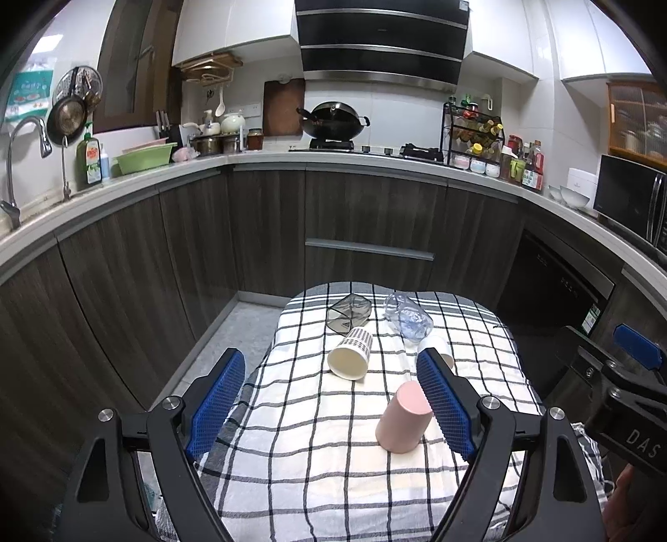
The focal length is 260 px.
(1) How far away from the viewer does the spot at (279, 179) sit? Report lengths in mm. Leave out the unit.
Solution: 1035
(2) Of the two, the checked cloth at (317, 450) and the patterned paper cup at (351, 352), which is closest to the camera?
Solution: checked cloth
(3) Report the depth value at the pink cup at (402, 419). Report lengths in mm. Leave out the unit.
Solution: 284
